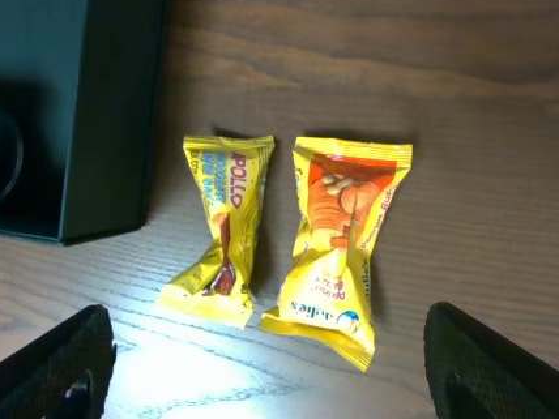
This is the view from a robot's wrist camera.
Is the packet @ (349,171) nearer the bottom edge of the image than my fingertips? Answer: No.
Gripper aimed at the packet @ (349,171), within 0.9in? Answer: No.
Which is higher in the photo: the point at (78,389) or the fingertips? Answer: The fingertips.
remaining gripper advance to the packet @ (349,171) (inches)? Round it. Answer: 6in.
